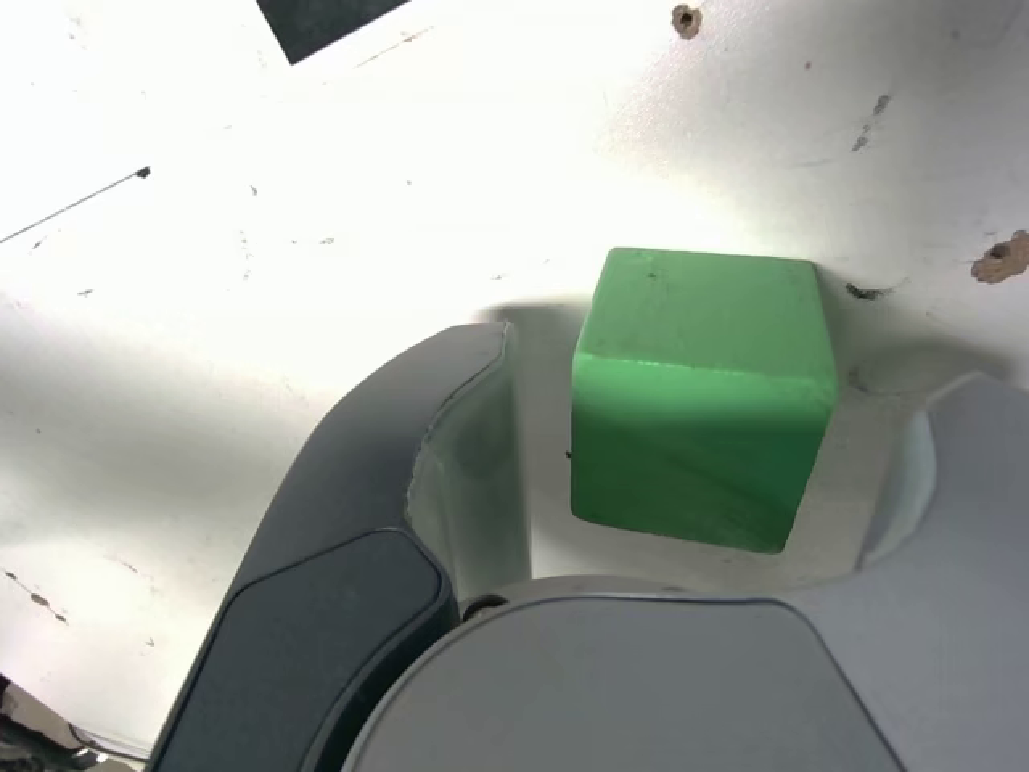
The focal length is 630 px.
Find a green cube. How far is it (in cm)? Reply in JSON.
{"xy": [705, 370], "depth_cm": 9.4}
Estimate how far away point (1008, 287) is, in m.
0.114
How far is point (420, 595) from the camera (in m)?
0.067
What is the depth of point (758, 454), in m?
0.098
